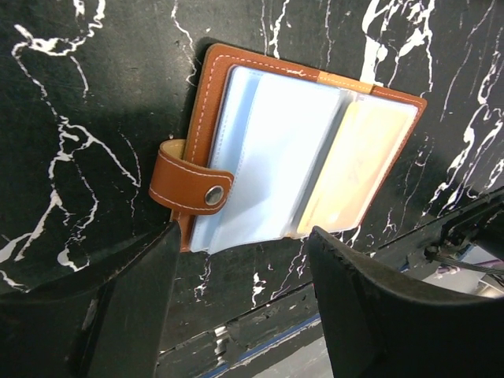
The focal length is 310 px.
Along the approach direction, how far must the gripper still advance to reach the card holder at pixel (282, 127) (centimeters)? 3.4 cm ahead.
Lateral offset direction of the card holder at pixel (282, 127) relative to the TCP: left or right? Right, judging by the image.
